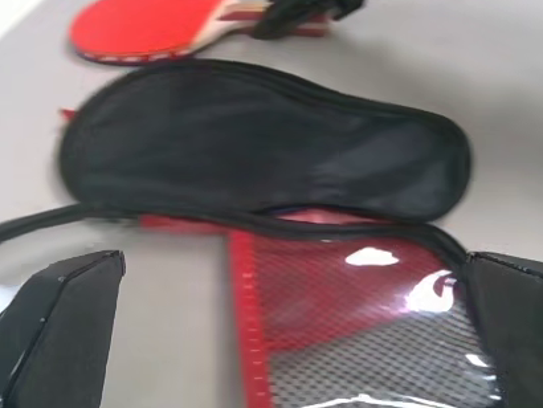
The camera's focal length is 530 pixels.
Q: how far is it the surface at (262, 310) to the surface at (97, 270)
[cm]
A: 14.7 cm.
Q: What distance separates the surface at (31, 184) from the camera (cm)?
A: 33.4 cm.
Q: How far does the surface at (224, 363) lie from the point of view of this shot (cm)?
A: 22.4 cm.
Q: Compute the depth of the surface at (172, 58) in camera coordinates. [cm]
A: 44.7 cm.
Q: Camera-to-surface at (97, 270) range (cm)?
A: 9.0 cm.
